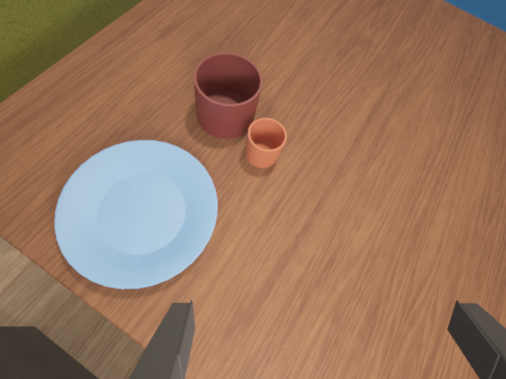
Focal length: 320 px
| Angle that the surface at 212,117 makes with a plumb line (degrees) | 0 |
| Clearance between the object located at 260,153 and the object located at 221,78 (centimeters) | 1.4 |
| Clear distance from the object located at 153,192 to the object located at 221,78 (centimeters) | 5.2 |
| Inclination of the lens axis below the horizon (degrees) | 66 |
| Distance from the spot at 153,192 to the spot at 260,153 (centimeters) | 15.3 |
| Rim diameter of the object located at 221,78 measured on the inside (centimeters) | 8.6 |
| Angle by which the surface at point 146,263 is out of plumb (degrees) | 65 |
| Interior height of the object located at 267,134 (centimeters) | 5.1 |
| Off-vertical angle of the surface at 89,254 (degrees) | 61 |
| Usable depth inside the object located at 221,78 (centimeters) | 7.9 |
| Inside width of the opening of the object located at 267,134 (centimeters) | 4.8 |
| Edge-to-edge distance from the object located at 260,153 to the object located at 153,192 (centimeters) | 6.4 |
